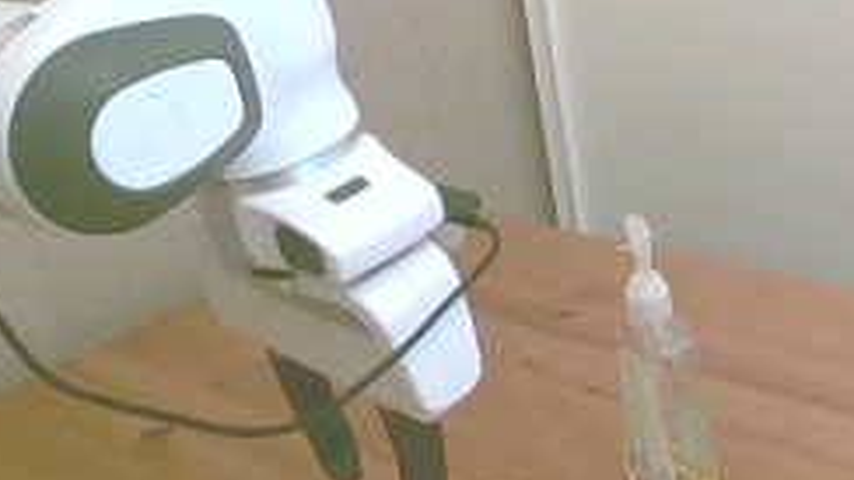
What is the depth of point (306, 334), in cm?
69.8
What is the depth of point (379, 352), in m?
0.648
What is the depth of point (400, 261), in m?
0.634
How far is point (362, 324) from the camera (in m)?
0.653
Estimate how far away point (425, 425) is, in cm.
69.1
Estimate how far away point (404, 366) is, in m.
0.628
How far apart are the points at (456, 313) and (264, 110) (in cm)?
12.9
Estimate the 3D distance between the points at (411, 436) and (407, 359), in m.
0.080
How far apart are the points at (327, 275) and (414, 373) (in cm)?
6.0
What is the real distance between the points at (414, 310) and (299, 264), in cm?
5.8
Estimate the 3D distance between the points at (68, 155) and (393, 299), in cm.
15.6
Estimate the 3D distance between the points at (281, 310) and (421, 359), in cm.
11.5
